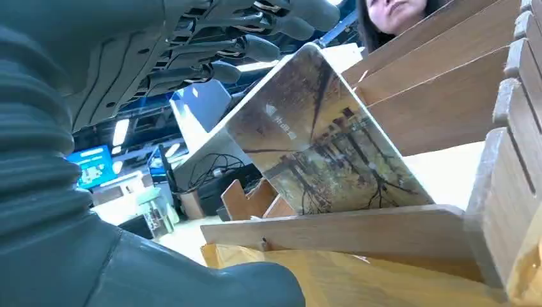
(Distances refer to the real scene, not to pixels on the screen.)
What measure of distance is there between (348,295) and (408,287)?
0.03 meters

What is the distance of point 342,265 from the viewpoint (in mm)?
102

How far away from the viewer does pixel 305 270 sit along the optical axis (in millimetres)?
121

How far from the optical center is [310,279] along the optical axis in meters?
0.12

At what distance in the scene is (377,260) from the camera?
88mm

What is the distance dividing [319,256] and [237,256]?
0.08 metres

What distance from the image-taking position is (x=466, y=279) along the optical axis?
0.07 m

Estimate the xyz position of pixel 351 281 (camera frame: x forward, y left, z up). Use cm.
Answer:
(10.0, -2.8, -4.7)

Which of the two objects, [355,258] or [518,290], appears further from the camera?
[355,258]

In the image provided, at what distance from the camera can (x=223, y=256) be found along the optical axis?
0.20 meters

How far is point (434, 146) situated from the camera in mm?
133

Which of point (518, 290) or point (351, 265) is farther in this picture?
point (351, 265)

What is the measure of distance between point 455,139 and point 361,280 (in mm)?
79

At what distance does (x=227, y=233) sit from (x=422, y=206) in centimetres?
13.6

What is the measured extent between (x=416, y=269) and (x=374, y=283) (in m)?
0.02

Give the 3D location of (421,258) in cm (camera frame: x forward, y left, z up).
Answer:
(7.4, -4.0, -2.8)

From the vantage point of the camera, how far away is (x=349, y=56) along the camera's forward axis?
0.54 meters

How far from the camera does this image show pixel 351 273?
99mm

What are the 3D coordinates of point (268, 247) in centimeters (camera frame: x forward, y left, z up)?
(14.2, 0.4, -4.8)
